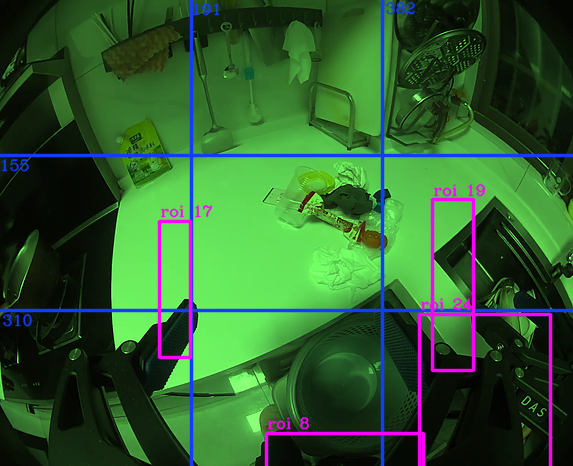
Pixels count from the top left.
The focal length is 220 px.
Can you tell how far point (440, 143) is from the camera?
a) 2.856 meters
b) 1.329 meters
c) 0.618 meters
c)
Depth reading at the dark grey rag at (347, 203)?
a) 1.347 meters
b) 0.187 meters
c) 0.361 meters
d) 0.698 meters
c)
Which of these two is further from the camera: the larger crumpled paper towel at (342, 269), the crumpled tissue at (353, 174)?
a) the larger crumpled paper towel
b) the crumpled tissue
b)
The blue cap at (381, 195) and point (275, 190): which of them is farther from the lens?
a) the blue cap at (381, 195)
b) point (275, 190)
b)
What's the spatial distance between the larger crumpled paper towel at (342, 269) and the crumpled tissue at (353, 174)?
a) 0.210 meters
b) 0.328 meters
a)
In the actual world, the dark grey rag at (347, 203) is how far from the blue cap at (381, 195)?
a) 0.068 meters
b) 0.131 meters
a)
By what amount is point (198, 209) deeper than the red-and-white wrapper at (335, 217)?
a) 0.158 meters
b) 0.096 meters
b)
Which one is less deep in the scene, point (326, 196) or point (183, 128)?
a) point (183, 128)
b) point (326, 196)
b)
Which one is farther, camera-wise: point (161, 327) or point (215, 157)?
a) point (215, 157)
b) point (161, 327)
a)
